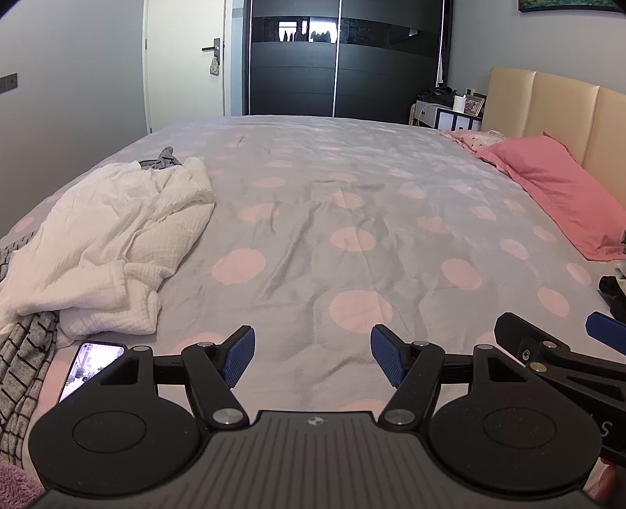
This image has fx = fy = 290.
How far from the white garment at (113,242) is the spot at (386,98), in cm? 251.9 cm.
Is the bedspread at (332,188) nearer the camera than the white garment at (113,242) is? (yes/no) No.
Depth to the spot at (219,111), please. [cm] 222.2 cm.
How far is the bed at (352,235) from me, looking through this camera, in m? 0.465 m.
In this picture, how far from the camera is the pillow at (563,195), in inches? 25.5 in.
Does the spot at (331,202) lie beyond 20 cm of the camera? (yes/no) Yes.
